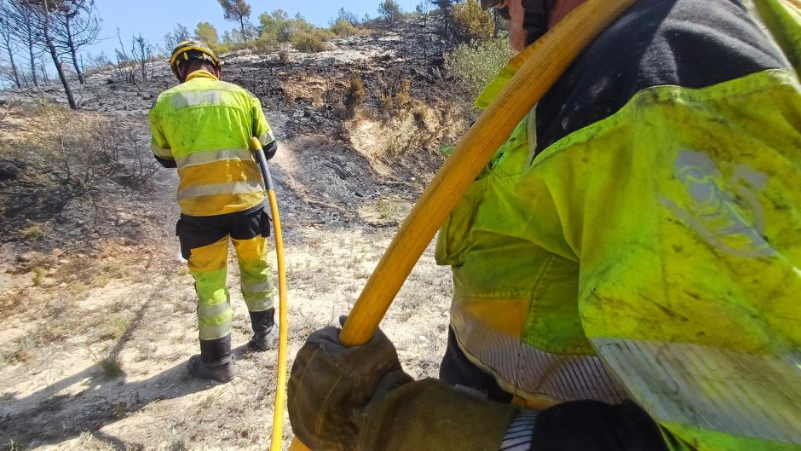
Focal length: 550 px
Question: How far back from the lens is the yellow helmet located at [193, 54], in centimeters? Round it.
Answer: 304

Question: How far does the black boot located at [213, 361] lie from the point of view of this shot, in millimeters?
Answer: 2829

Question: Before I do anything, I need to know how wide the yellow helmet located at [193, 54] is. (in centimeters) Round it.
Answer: 23

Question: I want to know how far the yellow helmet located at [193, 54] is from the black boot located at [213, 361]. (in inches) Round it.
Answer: 66

